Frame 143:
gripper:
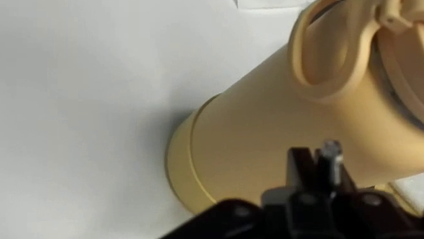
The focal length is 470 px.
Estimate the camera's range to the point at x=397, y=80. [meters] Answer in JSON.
{"value_m": 0.179}
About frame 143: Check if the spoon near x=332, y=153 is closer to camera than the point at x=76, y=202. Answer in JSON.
{"value": true}
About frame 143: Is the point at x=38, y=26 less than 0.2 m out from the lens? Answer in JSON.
{"value": false}
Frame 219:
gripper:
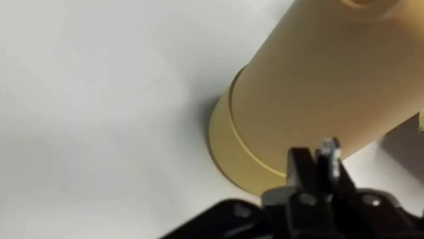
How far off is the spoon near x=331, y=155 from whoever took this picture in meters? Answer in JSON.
{"value_m": 0.156}
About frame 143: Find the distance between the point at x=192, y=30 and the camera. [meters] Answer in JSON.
{"value_m": 0.408}
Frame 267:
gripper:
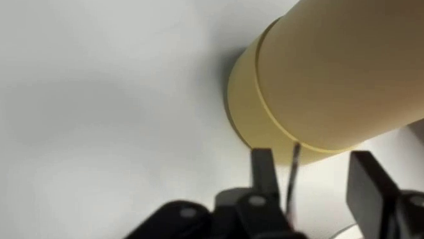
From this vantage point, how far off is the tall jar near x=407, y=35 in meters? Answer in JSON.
{"value_m": 0.179}
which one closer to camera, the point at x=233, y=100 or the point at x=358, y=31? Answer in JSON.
{"value": "point at x=358, y=31"}
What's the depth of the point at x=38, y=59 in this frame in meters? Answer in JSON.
{"value_m": 0.280}
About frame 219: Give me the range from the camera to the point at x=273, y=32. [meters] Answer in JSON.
{"value_m": 0.262}
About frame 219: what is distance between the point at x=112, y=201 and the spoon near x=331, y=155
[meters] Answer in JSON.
{"value_m": 0.186}
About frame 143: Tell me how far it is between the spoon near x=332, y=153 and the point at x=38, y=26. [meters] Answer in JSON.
{"value_m": 0.267}
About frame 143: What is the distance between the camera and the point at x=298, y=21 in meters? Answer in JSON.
{"value_m": 0.216}
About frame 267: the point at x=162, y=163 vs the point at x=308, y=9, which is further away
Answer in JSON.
{"value": "point at x=162, y=163"}
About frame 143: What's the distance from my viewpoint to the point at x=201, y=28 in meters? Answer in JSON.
{"value_m": 0.413}
